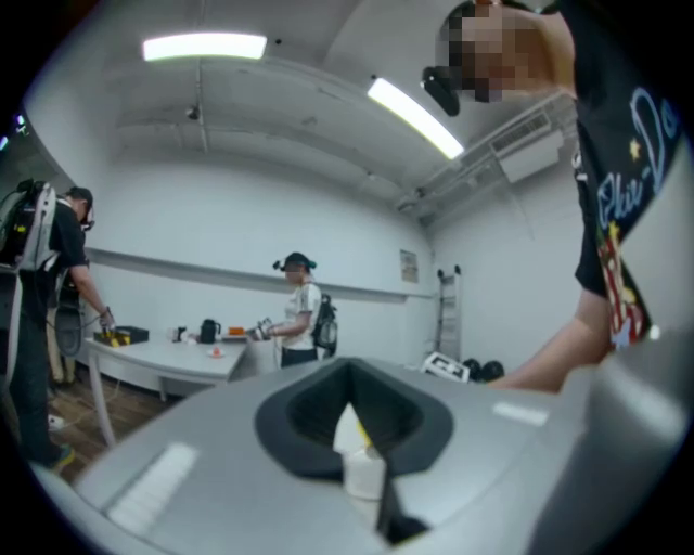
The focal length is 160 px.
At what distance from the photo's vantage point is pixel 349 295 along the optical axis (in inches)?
86.33

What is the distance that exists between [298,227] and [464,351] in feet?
10.567

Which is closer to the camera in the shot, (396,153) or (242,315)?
(242,315)

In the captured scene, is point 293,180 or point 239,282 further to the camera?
point 293,180

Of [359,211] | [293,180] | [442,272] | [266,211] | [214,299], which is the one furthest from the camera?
[442,272]

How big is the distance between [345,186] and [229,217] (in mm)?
1751

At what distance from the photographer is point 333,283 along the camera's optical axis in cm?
203.6

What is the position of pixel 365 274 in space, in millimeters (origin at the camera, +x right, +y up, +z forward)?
(240, 40, 2298)

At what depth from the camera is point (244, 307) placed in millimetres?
1590

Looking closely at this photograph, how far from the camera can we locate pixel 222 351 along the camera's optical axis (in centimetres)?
96.8

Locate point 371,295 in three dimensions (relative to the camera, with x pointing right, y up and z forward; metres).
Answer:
(0.327, -0.260, 2.361)

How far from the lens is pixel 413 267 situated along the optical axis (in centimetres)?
283.2

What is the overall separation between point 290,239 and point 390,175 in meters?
1.852

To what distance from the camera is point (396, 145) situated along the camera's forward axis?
1.880m

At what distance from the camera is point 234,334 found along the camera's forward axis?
135.3 centimetres

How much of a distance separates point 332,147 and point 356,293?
2030 millimetres

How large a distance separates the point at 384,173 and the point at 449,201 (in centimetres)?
157.4

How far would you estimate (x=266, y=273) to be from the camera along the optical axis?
1.676 meters

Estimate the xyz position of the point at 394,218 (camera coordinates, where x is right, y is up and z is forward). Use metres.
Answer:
(0.826, 1.086, 2.840)

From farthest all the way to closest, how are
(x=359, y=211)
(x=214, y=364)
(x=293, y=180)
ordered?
1. (x=359, y=211)
2. (x=293, y=180)
3. (x=214, y=364)

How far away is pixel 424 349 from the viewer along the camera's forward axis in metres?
2.713

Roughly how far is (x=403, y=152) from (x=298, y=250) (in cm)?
205.2

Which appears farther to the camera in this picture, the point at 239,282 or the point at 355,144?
the point at 355,144
